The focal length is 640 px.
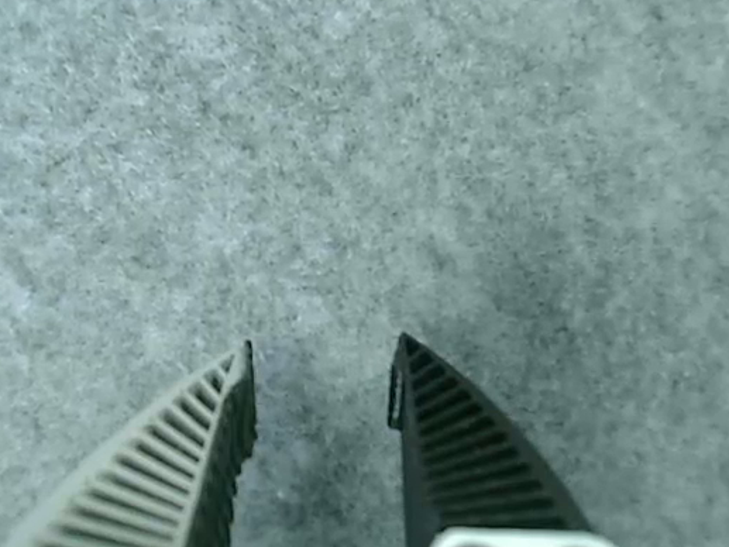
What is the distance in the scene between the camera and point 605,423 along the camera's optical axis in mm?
145

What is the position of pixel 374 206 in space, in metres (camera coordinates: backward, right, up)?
(-0.141, 0.002, 0.015)

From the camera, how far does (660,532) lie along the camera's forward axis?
14.6 centimetres

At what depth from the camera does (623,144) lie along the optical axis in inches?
5.95

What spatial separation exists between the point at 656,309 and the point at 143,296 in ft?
0.374

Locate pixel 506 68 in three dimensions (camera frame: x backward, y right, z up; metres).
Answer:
(-0.149, 0.032, 0.047)

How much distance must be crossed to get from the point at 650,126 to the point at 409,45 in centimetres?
5.9

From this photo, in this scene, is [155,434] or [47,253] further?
[47,253]

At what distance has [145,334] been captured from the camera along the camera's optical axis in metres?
0.131

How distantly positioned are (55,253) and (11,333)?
0.018 metres

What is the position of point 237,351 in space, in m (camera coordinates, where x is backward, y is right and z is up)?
(-0.117, -0.024, -0.015)

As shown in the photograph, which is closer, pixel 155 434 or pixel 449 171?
pixel 155 434

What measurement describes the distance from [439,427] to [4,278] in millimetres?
92

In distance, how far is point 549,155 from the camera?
14.8 centimetres

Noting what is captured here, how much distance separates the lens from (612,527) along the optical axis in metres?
0.144

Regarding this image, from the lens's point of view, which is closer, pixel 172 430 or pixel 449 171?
pixel 172 430

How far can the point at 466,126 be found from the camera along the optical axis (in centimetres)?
14.6

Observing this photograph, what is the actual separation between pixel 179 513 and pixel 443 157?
0.308 ft

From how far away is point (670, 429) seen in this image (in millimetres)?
148

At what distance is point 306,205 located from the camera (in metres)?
0.138
